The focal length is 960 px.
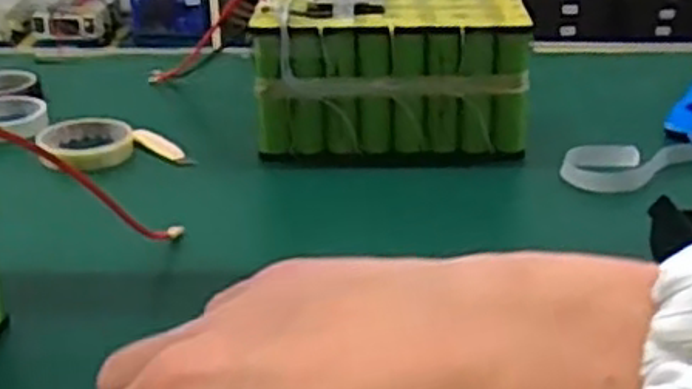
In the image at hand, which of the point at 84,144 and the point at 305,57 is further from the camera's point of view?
the point at 84,144

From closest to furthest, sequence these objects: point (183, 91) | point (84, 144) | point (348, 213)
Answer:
point (348, 213), point (84, 144), point (183, 91)

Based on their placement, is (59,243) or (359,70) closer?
(59,243)

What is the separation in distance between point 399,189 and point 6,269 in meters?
0.375

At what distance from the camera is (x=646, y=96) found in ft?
3.541

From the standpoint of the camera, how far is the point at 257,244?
85.6 cm

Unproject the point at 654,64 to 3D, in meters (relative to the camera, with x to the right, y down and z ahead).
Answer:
(0.370, -0.157, 1.140)

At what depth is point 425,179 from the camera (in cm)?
96.9

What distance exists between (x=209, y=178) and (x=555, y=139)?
14.72 inches

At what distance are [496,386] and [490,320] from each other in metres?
0.015

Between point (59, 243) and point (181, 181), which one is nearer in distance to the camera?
point (59, 243)

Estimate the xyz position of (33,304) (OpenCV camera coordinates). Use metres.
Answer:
(-0.236, 0.083, 0.742)

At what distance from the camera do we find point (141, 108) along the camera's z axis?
1141 millimetres

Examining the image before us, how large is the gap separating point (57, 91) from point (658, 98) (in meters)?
0.693

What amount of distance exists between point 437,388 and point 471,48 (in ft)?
2.455

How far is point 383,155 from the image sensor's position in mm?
983

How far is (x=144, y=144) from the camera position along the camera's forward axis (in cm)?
100.0

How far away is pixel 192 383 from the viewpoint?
221mm

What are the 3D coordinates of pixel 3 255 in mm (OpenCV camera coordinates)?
(-268, 48, 768)

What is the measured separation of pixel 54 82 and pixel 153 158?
0.244 m

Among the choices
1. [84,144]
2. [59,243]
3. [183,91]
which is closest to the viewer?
[59,243]

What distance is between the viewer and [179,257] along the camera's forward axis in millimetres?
828

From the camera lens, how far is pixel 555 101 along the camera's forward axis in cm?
110.8
